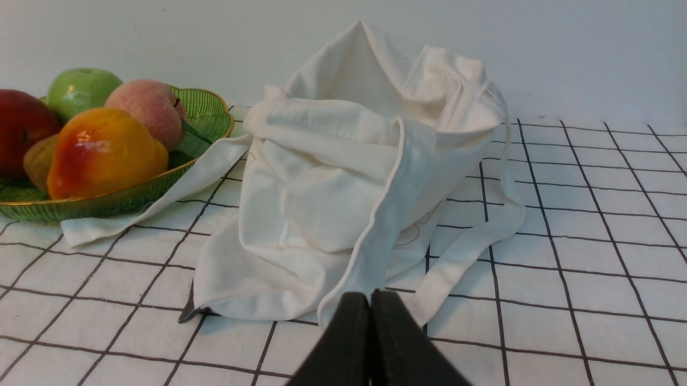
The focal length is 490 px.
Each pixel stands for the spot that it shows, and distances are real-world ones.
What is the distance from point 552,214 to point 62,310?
0.391 meters

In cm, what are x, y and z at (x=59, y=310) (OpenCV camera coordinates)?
(-19.8, 7.3, 32.9)

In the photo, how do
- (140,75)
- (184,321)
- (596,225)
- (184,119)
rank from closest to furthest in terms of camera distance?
1. (184,321)
2. (596,225)
3. (184,119)
4. (140,75)

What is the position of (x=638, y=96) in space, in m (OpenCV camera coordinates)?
(0.329, -0.121, 0.564)

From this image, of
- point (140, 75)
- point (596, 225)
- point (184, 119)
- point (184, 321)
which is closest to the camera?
point (184, 321)

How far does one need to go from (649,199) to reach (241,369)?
39.1cm

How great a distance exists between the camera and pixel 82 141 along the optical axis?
1.204ft

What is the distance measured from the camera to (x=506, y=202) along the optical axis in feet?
1.431

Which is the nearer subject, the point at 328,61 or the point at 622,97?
the point at 328,61

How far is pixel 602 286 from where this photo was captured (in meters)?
0.358

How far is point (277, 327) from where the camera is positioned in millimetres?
317

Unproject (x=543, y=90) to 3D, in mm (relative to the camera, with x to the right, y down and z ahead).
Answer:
(221, -129, 569)

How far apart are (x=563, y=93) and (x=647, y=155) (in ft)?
0.373

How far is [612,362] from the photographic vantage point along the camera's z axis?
303 mm

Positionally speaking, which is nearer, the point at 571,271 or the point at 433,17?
the point at 571,271

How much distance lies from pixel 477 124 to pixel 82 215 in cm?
31.3

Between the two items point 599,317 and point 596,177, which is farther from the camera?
point 596,177

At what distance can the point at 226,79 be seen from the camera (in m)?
0.589

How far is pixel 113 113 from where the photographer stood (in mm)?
385

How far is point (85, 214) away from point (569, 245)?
1.261 ft

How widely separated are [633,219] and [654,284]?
85 mm

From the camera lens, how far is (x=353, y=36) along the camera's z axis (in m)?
0.443

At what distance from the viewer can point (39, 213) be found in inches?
14.60
